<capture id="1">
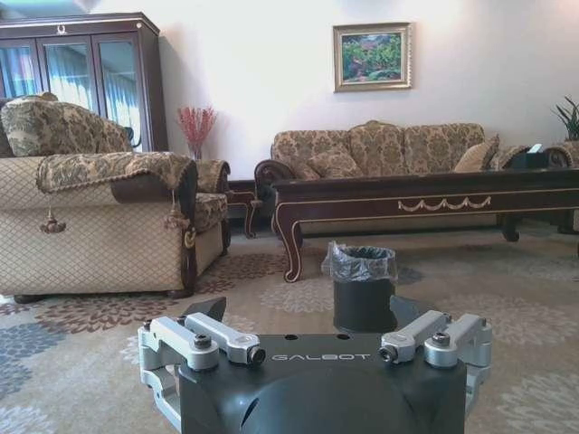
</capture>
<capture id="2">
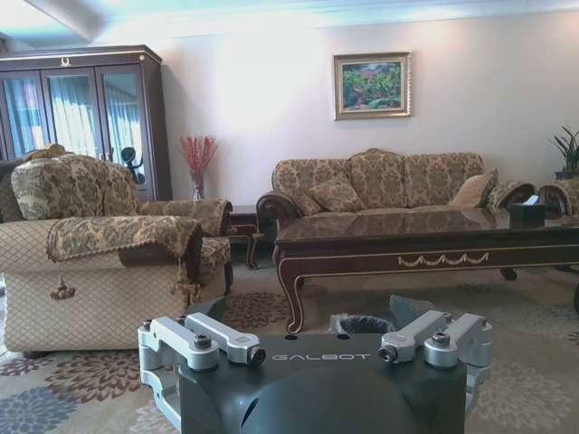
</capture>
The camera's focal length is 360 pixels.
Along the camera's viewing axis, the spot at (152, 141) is 11 ft out.
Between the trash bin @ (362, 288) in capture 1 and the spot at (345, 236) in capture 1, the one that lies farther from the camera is the spot at (345, 236) in capture 1.
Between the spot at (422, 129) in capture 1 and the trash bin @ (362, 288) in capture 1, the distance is 9 ft.
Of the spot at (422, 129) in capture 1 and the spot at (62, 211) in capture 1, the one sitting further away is the spot at (422, 129) in capture 1.
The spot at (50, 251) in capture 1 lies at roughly 5 ft from the camera.
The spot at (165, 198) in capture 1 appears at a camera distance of 5 ft.
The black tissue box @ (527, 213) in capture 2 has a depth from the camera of 6 ft.
